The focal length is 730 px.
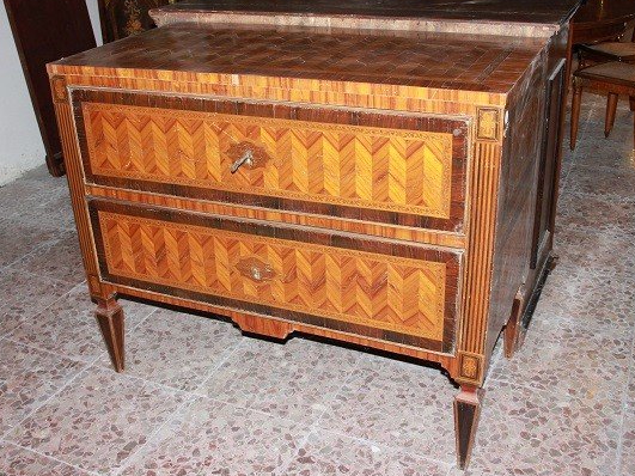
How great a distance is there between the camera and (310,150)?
1.71 meters

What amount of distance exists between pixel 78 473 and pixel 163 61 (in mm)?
1126

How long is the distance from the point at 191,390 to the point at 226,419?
0.19 metres

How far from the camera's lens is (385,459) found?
6.57ft

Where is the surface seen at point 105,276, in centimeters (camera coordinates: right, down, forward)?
(-63, 12, 218)

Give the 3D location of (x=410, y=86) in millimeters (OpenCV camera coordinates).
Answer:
(199, -322, 1554)

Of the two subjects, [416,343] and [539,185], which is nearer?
[416,343]

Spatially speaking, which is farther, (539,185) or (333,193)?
(539,185)

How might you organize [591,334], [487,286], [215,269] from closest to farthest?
[487,286]
[215,269]
[591,334]

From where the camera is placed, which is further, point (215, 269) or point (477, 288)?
point (215, 269)

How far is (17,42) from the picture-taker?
3847 mm

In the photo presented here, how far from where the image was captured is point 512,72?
5.34ft

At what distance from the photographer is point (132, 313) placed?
2.75m

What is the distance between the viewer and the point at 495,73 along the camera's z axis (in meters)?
1.62

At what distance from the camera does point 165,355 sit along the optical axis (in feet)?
8.18

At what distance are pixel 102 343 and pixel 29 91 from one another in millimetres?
1989

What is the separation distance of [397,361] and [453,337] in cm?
69

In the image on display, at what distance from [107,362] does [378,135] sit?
1.35 meters

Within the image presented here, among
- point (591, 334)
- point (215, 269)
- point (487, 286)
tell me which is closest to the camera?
point (487, 286)

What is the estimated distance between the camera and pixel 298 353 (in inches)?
98.2

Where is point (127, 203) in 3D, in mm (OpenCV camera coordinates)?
(-523, -94, 2010)

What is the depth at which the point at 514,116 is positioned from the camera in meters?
1.64

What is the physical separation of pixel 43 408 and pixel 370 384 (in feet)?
3.31
